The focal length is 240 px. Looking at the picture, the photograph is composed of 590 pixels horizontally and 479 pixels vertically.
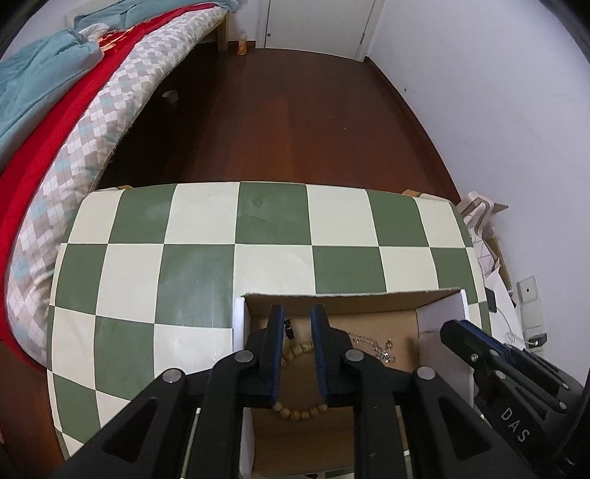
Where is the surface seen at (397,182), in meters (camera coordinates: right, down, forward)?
(0.453, -0.256, 0.948)

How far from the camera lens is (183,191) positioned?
0.245 m

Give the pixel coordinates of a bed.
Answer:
(62,115)

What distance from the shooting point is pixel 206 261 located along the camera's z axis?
214mm

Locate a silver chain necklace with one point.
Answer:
(378,350)

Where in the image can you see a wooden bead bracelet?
(301,412)

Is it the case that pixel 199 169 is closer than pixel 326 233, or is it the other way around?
pixel 326 233

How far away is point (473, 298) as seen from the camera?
0.240 metres

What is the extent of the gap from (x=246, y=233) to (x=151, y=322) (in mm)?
131

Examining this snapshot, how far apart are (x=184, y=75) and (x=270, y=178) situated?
1.150 m

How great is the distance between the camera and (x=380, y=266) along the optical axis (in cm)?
23.9

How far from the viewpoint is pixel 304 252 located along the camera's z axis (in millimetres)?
234

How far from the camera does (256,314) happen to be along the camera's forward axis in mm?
182

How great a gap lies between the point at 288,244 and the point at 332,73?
1.675m

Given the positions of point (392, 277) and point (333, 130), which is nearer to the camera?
point (392, 277)

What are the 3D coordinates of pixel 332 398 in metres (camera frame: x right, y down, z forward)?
(0.011, 0.048, 0.058)

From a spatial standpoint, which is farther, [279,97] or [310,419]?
[279,97]

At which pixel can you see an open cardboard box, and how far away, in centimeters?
(329,298), 14.7 centimeters

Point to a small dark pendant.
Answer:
[289,330]

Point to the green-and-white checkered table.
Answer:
(198, 264)

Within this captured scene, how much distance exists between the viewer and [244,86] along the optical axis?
3.704ft

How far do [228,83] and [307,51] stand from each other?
0.963m

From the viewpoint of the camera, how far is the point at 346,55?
158.1 centimetres
